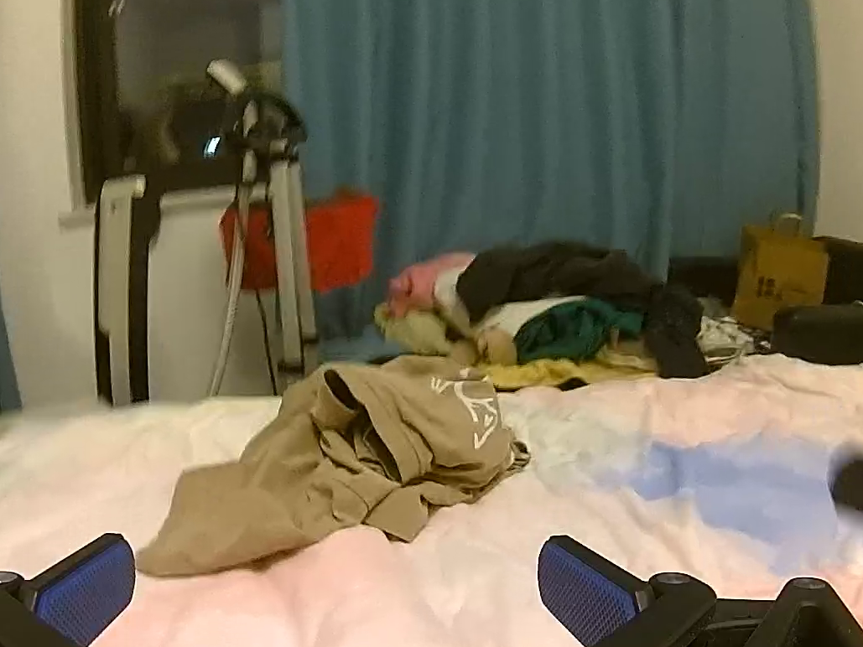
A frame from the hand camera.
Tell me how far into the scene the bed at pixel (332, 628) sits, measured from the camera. Approx. 38.0 cm.
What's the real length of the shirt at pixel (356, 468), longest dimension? Approx. 30.8 cm.
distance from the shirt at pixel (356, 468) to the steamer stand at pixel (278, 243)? Approx. 72.5 cm.
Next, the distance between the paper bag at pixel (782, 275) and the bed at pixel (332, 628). Approx. 170.0 cm.
